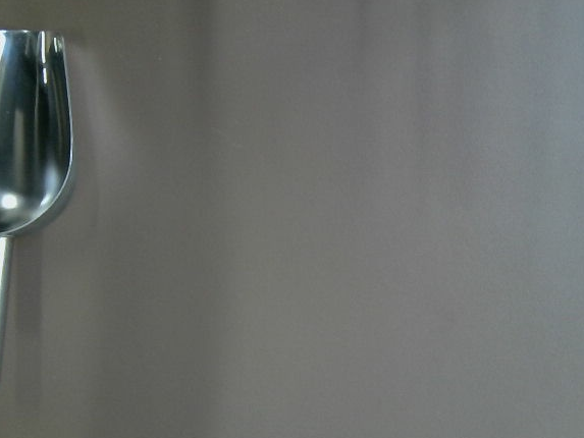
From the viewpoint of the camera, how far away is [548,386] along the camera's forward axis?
0.321m

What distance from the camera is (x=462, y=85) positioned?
320mm

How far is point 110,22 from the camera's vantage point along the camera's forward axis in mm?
333

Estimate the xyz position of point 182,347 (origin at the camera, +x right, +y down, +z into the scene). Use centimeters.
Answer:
(-7.7, 9.1, 33.5)

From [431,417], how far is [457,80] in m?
0.234

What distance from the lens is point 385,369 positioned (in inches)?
12.88

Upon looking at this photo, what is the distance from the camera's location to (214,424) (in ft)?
1.096

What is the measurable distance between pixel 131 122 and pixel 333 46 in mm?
150

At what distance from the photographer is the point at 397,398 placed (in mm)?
327

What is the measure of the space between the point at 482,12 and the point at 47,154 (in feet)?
1.032

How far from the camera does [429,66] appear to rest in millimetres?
321

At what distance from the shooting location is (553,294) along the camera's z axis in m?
0.320

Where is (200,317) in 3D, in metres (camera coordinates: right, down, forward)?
(-0.065, 0.070, 0.334)

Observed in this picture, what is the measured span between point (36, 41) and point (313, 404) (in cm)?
31.9

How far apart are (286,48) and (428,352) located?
0.764 ft

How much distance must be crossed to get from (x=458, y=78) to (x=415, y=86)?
29 millimetres

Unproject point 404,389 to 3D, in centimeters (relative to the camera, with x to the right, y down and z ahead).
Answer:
(7.8, 11.9, 32.7)

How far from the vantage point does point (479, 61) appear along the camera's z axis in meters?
0.319
